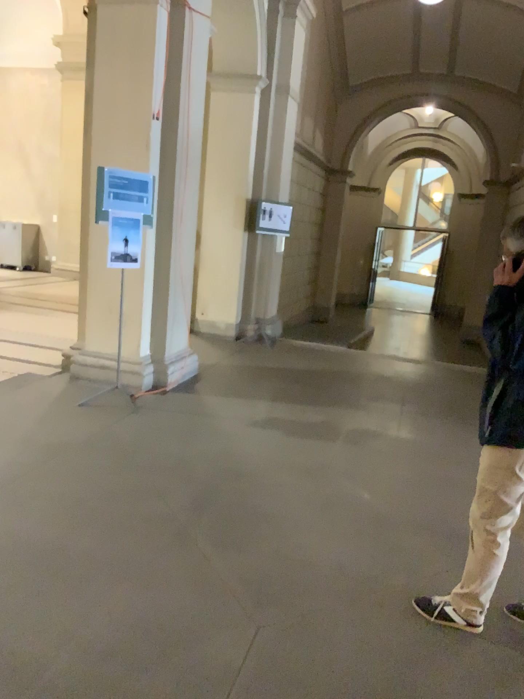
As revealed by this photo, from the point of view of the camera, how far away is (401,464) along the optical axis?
4.03 meters

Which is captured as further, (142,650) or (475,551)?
(475,551)

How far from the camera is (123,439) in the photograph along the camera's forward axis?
13.1ft

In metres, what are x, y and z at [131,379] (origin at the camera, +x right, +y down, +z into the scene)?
(-1.12, 0.27, 4.97)

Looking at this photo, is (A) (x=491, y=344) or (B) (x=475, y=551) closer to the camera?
(A) (x=491, y=344)

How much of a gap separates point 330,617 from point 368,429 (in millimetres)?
2394

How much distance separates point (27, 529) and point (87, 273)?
2338mm

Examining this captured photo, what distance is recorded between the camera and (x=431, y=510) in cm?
341

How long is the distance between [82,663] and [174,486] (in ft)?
4.62

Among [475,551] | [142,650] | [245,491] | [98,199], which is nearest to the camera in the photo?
[142,650]

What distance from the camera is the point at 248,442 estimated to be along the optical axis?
13.7 ft

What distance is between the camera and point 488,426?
2.19m

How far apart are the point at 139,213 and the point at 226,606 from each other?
3091mm

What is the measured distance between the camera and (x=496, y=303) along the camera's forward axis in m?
2.13

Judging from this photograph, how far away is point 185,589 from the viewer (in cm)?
247

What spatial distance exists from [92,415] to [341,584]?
8.08ft

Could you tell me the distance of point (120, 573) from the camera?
253 centimetres

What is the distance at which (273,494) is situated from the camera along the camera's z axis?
11.2 ft

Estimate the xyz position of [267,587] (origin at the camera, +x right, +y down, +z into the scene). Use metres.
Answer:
(0.02, 1.04, 2.54)

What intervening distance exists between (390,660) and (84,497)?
1779mm

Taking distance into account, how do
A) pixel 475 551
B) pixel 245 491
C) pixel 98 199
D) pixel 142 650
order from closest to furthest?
pixel 142 650
pixel 475 551
pixel 245 491
pixel 98 199

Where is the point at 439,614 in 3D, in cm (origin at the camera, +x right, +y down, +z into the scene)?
(74, 111, 245)

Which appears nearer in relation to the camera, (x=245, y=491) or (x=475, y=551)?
(x=475, y=551)
